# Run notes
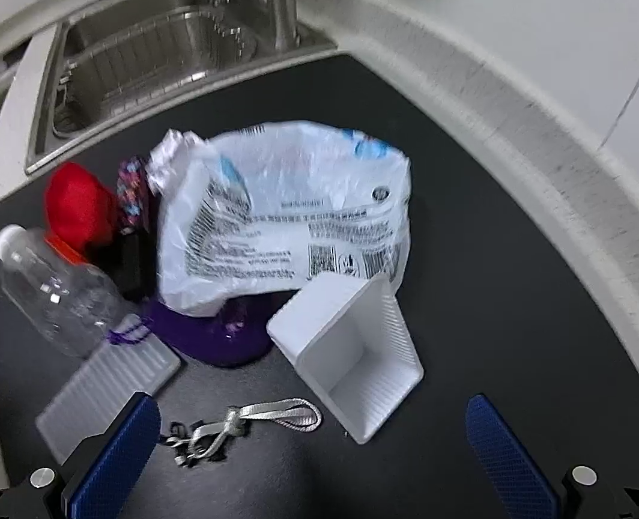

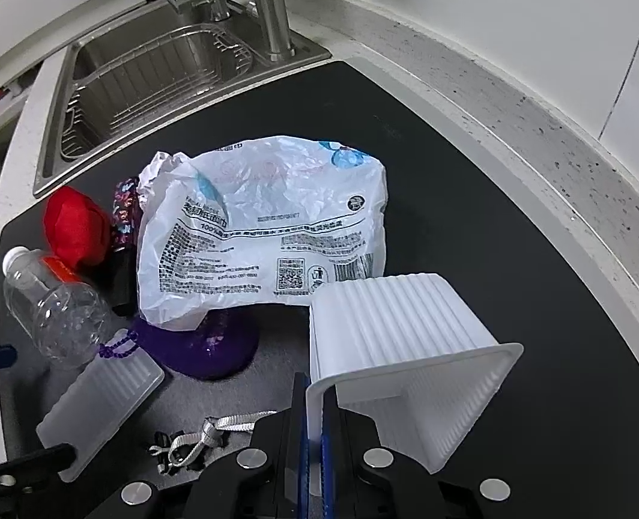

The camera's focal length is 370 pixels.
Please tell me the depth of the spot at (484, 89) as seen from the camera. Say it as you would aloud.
twenty-nine centimetres
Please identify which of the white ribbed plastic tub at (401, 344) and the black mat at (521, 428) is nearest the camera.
the white ribbed plastic tub
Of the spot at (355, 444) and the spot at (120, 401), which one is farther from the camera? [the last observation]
the spot at (120, 401)
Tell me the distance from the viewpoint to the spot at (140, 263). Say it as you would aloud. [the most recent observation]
eighteen centimetres
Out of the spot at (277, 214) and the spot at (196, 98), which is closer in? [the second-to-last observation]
the spot at (277, 214)
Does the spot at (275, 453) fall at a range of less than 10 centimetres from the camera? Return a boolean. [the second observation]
true
